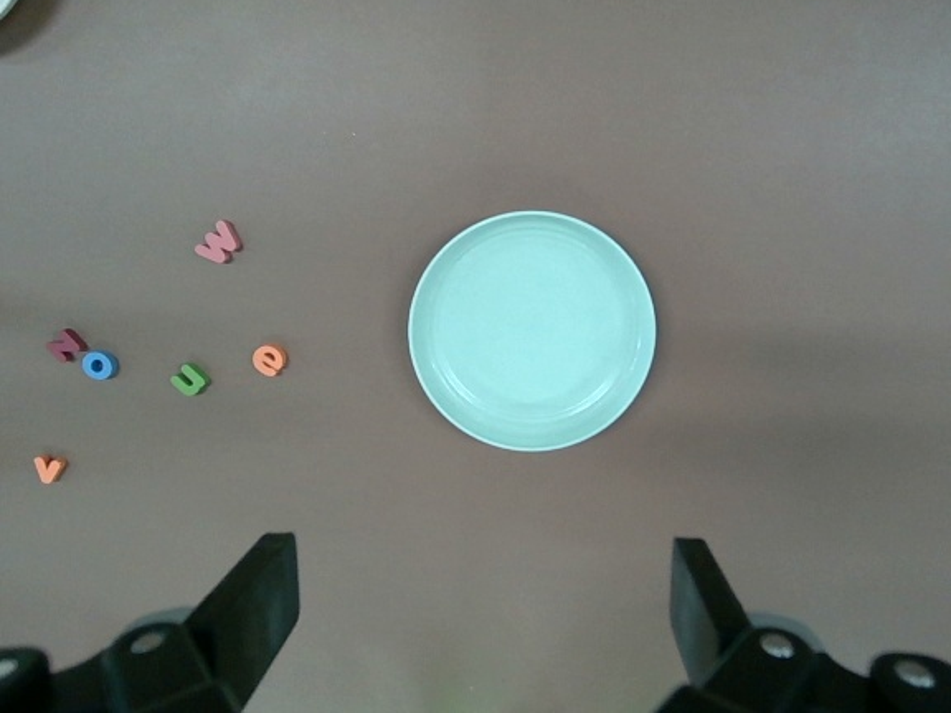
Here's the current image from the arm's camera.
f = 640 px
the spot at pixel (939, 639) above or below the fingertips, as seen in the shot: Below
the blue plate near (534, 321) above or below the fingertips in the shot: Above
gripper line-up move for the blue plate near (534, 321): Right by 0.6 inches, then up by 0.6 inches
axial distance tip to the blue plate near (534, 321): 14.6 inches
